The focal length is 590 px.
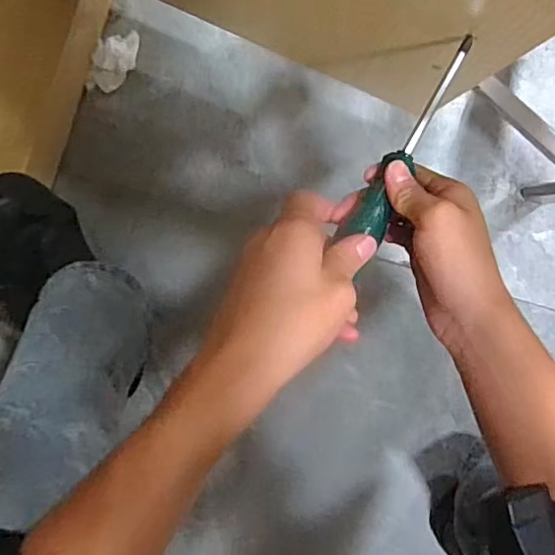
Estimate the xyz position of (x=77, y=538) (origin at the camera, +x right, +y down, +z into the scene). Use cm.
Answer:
(-7.3, 9.8, 27.7)

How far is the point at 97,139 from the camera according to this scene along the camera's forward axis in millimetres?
757

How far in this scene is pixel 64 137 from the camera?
74.9 centimetres

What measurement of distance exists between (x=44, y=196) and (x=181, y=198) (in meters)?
0.17

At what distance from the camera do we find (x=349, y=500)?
2.688 feet

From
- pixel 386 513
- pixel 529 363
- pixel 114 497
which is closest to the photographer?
pixel 114 497

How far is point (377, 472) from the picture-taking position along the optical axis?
81.5 centimetres

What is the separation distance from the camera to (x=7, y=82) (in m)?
0.66

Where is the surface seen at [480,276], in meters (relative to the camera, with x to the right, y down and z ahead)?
(0.118, -0.001, 0.329)

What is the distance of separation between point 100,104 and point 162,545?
0.58m

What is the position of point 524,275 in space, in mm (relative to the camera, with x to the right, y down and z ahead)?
(340, -4, 771)

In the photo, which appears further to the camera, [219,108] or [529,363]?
[219,108]

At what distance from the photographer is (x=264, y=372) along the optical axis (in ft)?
0.99

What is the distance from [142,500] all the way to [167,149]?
1.818 ft

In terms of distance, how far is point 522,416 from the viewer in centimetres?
31.6

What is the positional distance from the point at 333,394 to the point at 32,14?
0.56 meters

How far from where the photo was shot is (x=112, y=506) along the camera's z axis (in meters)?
0.28

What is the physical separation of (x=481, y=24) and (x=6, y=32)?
1.686 feet

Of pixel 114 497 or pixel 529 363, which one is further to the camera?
pixel 529 363

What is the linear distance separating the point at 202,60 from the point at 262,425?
464 mm

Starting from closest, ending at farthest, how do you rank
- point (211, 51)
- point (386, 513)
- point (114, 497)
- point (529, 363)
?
point (114, 497) < point (529, 363) < point (211, 51) < point (386, 513)

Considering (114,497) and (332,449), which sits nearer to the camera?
(114,497)

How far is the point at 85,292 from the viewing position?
1.840 ft
